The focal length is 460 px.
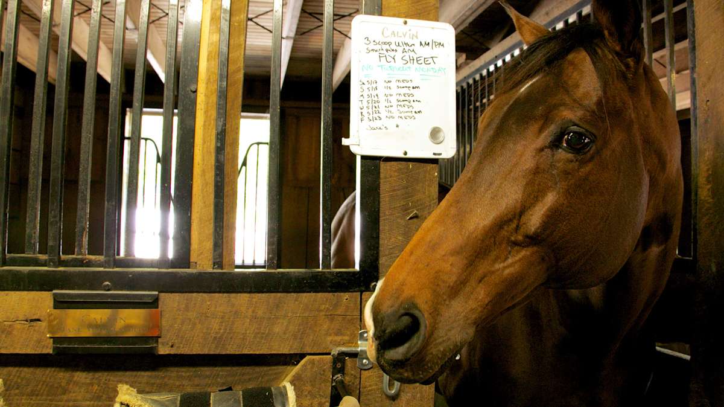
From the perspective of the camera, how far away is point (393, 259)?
1.07m

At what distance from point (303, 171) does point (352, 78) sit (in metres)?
4.59

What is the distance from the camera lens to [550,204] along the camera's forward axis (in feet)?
2.71

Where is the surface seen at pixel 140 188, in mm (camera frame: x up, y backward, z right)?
(185, -5582, -2663)

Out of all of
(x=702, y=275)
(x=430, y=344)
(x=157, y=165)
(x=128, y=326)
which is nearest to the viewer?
(x=430, y=344)

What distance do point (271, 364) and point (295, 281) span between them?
0.20 m

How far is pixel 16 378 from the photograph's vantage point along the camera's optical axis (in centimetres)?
97

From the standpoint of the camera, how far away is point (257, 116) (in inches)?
212

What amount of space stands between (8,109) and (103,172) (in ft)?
15.6

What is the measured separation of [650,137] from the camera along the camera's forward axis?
0.97m

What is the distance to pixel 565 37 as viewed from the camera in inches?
37.9

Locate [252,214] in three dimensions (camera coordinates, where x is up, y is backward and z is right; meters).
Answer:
(-0.13, -5.84, -1.38)

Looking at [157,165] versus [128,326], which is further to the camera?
[157,165]

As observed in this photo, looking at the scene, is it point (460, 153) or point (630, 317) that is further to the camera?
point (460, 153)

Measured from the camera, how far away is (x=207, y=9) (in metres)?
1.07

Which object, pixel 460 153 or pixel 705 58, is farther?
pixel 460 153

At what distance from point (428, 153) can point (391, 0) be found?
14.8 inches

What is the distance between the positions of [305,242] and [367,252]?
15.0ft

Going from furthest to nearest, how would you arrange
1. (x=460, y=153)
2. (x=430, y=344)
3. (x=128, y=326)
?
(x=460, y=153) → (x=128, y=326) → (x=430, y=344)

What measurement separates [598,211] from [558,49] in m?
0.34

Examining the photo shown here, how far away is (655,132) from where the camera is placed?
98 centimetres

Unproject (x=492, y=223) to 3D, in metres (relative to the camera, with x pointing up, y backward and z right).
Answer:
(-0.04, -0.81, 0.23)

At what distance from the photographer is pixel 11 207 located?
4.83 metres
